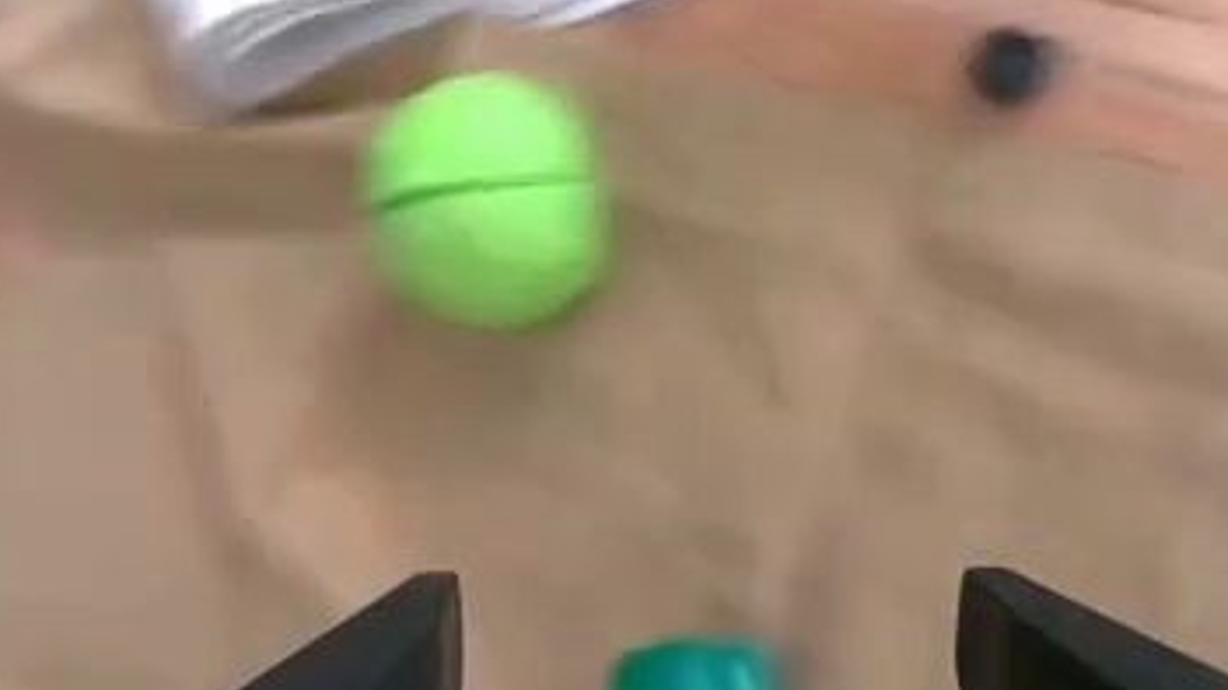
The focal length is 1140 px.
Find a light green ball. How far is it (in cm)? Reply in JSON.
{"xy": [491, 208], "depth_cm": 22.0}
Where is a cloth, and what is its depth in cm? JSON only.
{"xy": [956, 348], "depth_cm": 22.6}
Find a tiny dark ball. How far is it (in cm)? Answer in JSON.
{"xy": [1009, 64], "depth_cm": 21.9}
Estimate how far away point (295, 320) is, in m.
0.275
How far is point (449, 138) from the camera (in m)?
0.223
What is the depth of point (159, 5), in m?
0.284
